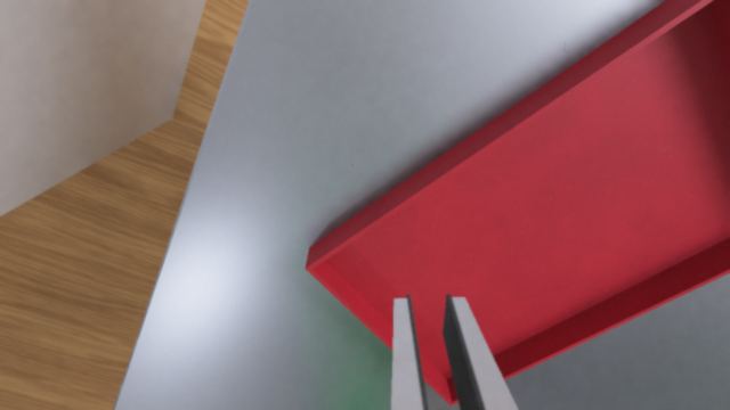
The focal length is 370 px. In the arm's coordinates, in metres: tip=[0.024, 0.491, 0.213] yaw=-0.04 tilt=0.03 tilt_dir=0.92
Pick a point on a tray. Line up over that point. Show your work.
Tray: pixel (559, 204)
Going straight down, the gripper lands at: (389, 152)
Offset right in the image ≈ 0.109 m
Offset up in the image ≈ -0.037 m
Image right, in the arm's axes = (cos(yaw), sin(yaw)) = (cos(-0.04), sin(-0.04)) = (0.999, -0.040)
Image up, in the arm's axes = (-sin(yaw), cos(yaw)) = (0.040, 0.999)
Move = offset right * image right + offset up * image up = 0.109 * (0.999, -0.040) + (-0.037) * (0.040, 0.999) = (0.107, -0.041) m
Goal = tip + move = (0.024, 0.491) + (0.107, -0.041) = (0.131, 0.450) m
Length of the move = sqrt(0.107^2 + (-0.041)^2) = 0.115 m
Lined up to begin with (within 0.02 m)? 0.115 >= 0.02, so no
